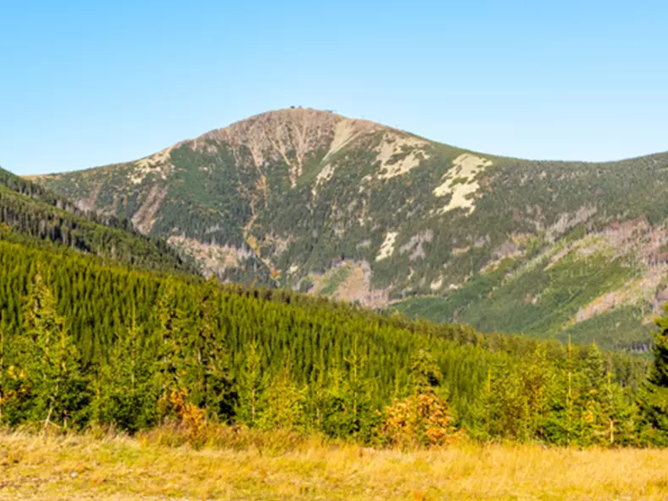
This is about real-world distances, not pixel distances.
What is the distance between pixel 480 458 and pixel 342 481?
4.83 metres

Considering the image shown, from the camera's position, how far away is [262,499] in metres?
13.7

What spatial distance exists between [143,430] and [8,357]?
53253 mm

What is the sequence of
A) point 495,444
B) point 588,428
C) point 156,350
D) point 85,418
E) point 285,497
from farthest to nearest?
point 156,350 > point 588,428 > point 85,418 > point 495,444 > point 285,497

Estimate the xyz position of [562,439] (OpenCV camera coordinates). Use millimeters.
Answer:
(12218, 10221, 37569)

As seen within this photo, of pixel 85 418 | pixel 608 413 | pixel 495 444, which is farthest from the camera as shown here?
pixel 608 413

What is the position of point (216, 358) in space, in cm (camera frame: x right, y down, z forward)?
(-1156, 1058, 6511)

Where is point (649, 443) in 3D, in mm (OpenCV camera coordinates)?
(15493, 9548, 34843)

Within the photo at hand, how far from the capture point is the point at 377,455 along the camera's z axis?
1961cm

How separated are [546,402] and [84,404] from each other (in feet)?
115

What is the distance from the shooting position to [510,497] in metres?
15.1

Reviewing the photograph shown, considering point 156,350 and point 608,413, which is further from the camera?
point 156,350

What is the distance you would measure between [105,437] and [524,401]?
166 ft

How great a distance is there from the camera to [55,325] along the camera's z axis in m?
58.1

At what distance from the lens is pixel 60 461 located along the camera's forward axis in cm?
1513

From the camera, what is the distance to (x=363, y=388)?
2448 inches

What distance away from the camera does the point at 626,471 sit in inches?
684

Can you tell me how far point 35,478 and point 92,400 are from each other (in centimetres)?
1835

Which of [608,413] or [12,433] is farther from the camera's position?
[608,413]

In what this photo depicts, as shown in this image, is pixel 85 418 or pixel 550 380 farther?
pixel 550 380

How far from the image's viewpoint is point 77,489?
42.7 feet

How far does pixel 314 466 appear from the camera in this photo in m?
17.1

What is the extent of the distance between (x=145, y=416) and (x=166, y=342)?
3558 cm
